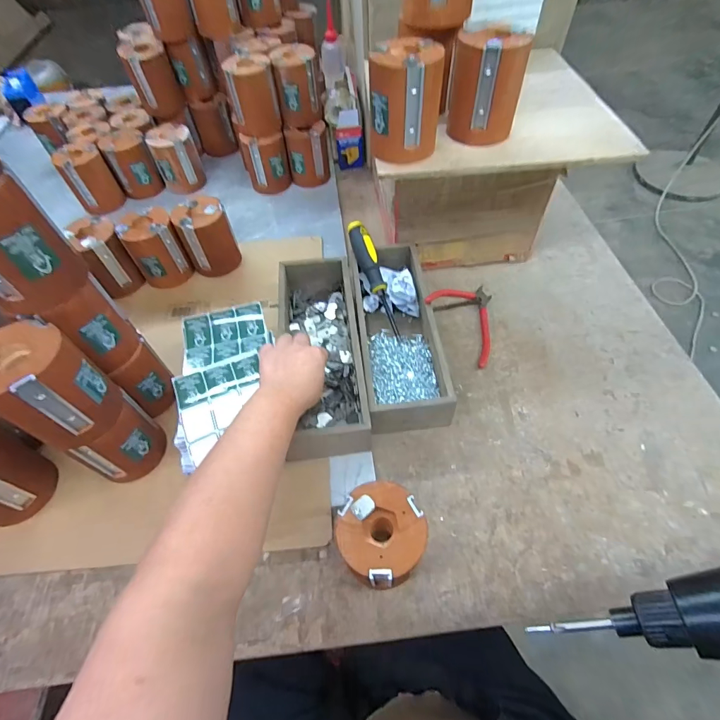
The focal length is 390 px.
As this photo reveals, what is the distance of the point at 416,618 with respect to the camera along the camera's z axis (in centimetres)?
37.9

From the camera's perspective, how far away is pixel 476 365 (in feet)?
1.751

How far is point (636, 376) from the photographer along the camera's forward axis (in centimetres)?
51.4

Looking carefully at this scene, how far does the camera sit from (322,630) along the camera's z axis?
1.246 feet

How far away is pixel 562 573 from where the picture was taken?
39.4cm

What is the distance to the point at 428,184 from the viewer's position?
53.3 cm

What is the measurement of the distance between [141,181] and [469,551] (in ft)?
2.742

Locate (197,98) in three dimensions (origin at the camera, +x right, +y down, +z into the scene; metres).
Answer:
(-0.332, -0.534, 0.802)

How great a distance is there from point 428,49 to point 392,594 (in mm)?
560

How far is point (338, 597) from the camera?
1.291ft

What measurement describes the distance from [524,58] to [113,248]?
22.92 inches

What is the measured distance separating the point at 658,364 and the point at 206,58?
0.958 metres

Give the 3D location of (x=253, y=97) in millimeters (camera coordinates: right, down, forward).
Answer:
(-186, -456, 682)

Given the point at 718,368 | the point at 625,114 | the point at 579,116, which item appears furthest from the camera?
the point at 625,114

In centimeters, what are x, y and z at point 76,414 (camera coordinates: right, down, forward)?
(-25.7, 5.0, 35.5)

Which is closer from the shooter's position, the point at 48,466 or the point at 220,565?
the point at 220,565

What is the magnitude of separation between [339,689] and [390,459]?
24.1 centimetres

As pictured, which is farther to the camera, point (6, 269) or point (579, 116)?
point (579, 116)

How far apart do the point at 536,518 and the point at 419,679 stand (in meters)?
0.199

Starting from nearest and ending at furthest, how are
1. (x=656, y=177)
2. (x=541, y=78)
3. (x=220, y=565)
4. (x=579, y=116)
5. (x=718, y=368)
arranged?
1. (x=220, y=565)
2. (x=579, y=116)
3. (x=541, y=78)
4. (x=718, y=368)
5. (x=656, y=177)

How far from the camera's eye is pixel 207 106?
0.813 m

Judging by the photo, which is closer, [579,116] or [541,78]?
[579,116]

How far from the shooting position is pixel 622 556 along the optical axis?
1.314ft
